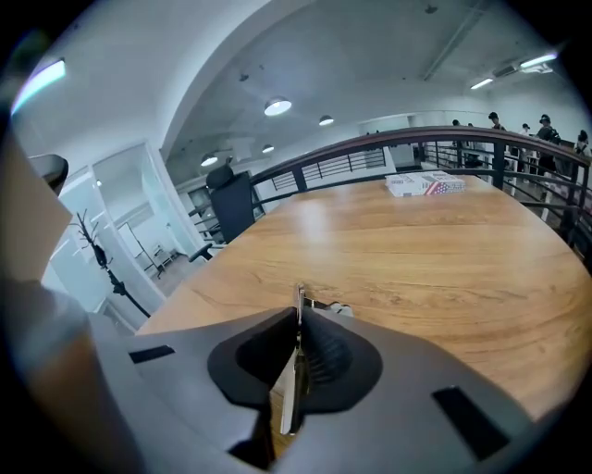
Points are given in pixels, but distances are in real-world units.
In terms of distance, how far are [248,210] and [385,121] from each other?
8.364 m

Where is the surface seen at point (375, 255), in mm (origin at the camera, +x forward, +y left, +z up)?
(224, -131, -30)

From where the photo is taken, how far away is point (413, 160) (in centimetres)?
573.1

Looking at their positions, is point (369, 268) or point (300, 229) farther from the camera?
point (300, 229)

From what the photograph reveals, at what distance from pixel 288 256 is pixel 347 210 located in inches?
9.77

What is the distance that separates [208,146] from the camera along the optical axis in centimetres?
453.9

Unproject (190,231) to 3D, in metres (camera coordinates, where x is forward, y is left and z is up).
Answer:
(2.199, 2.009, 0.128)

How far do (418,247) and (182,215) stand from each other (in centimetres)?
296.2

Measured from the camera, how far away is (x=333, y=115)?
504.0cm

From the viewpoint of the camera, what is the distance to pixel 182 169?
164.83 inches

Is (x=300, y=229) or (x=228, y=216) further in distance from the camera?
(x=228, y=216)

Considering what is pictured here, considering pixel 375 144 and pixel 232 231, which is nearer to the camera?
pixel 375 144

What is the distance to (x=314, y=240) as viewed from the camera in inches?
13.09

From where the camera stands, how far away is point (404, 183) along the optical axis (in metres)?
0.376

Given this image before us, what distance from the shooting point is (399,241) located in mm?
233

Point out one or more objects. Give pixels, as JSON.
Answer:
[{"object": "desk", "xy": [435, 249]}]

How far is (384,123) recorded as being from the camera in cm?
515.4

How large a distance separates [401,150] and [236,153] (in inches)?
323.24
